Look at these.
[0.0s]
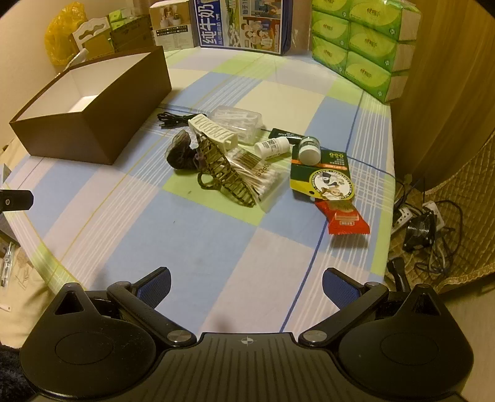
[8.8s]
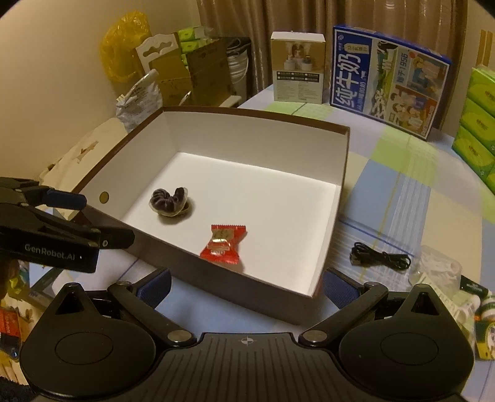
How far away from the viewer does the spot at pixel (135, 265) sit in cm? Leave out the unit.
32.1
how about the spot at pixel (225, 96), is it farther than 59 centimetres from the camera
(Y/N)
Y
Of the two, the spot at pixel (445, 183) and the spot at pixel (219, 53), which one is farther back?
spot at pixel (219, 53)
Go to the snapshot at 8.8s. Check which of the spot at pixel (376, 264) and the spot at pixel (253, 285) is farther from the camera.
spot at pixel (376, 264)
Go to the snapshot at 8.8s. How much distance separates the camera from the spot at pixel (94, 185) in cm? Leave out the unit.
30.5
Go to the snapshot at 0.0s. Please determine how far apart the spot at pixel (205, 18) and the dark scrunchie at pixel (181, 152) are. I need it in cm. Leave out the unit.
55.8
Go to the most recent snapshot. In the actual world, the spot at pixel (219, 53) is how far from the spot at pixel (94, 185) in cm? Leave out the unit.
121.4
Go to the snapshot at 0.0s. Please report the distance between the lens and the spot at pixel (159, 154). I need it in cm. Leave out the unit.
35.2
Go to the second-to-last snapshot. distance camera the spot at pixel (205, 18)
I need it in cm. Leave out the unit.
50.5
